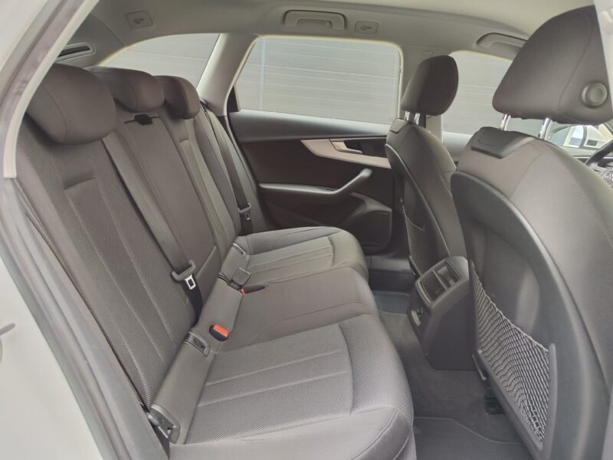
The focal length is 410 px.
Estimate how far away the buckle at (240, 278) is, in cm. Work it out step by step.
Edge pixels: (245, 269), (234, 288)
True size: about 8.1 cm
Size in pixels = sqrt((245 - 234)^2 + (288 - 269)^2) = 22 px
Depth = focal length * true size / size in pixels = 410 * 8.1 / 22 = 151.0 cm
